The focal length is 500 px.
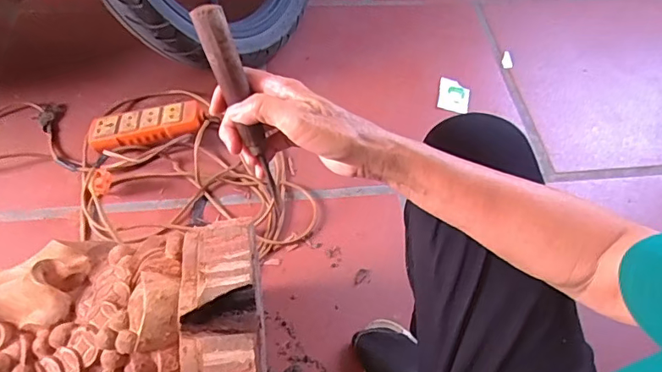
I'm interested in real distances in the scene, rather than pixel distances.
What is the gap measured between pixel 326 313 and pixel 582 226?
0.439 m

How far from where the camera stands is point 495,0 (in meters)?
1.248

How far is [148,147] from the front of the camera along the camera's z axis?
840mm

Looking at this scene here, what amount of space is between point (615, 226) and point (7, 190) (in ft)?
2.857

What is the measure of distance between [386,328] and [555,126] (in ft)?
1.884

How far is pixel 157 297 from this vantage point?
44.7cm

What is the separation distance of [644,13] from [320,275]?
1134 mm

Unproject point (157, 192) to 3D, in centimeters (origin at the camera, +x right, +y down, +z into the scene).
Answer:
(-29.3, 1.1, 83.8)

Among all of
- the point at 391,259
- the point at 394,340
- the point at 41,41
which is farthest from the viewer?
the point at 41,41

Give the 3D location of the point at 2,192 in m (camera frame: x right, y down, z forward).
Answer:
(-0.541, 0.010, 0.816)

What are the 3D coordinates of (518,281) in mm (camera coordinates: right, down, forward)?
(164, 83, 434)

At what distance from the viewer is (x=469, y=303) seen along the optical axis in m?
0.449

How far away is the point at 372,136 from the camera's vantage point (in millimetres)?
377

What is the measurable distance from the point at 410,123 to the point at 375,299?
1.267 feet

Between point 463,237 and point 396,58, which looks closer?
point 463,237

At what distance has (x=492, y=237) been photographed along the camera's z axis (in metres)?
0.408

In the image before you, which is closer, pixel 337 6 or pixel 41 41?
pixel 41 41

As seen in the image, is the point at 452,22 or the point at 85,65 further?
the point at 452,22

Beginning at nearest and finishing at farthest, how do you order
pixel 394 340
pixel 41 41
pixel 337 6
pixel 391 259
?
pixel 394 340 → pixel 391 259 → pixel 41 41 → pixel 337 6

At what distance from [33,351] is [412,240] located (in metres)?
0.368

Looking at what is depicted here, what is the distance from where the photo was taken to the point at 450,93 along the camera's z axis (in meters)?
1.021

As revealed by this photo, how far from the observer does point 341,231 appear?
2.673ft

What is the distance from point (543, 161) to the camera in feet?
3.124
